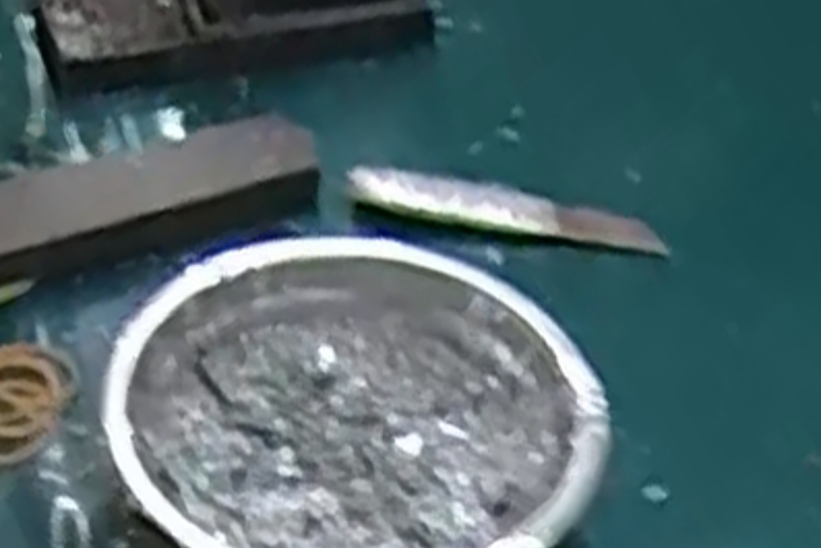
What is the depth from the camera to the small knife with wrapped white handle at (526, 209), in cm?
53.3
